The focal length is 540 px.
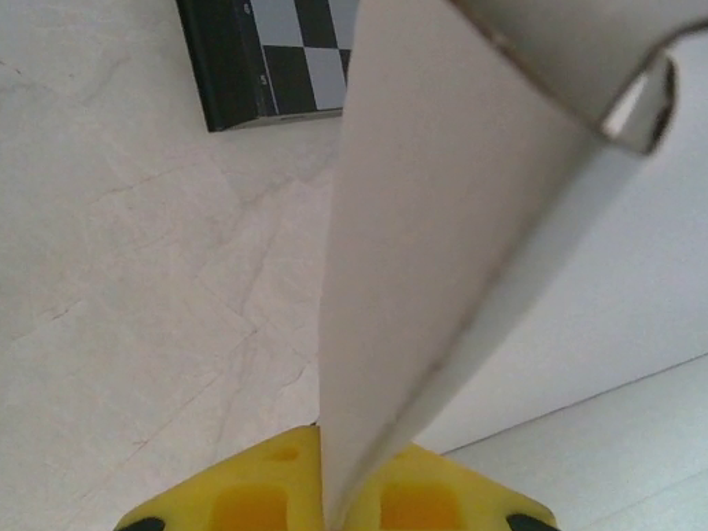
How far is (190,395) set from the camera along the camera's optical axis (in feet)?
0.975

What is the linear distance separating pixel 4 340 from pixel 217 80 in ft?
0.587

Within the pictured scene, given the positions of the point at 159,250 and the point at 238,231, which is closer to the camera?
the point at 159,250

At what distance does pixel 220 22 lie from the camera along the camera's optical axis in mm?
296

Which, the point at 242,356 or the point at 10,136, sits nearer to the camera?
the point at 10,136

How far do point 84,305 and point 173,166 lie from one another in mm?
92

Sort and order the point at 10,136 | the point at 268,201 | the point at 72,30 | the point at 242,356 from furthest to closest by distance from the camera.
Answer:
the point at 268,201 → the point at 242,356 → the point at 72,30 → the point at 10,136

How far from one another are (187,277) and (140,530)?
0.251 meters

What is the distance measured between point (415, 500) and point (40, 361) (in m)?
0.216

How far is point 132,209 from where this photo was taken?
0.273 metres

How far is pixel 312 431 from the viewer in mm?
87

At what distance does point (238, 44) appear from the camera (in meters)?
0.295

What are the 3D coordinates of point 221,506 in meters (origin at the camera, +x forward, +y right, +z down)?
(0.069, -0.017, 0.031)

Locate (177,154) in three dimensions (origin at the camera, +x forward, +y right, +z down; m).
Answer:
(0.299, -0.100, -0.063)

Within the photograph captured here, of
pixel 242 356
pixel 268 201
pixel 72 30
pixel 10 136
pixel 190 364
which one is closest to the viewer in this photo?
pixel 10 136

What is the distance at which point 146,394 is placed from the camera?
274mm

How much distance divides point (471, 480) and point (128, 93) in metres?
0.270

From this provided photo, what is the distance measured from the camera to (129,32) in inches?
10.89

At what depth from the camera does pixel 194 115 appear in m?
0.310

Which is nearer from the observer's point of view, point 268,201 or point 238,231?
point 238,231

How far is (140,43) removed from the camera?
282mm

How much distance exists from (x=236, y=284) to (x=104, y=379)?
0.327ft

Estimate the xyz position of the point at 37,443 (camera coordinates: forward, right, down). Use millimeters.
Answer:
(228, -138, 78)
